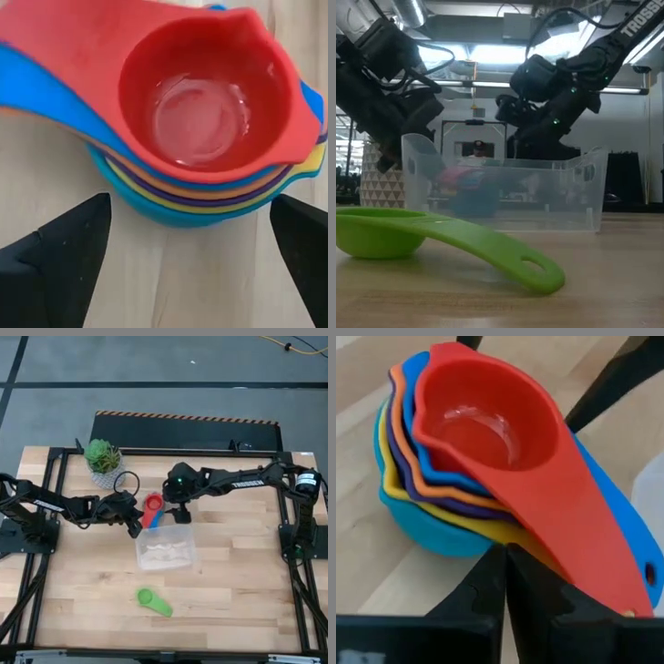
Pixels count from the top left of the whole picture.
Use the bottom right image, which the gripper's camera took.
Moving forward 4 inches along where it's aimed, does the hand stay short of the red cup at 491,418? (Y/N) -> N.
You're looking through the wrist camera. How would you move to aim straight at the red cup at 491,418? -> Left: 0.1 inches; up: 1.8 inches.
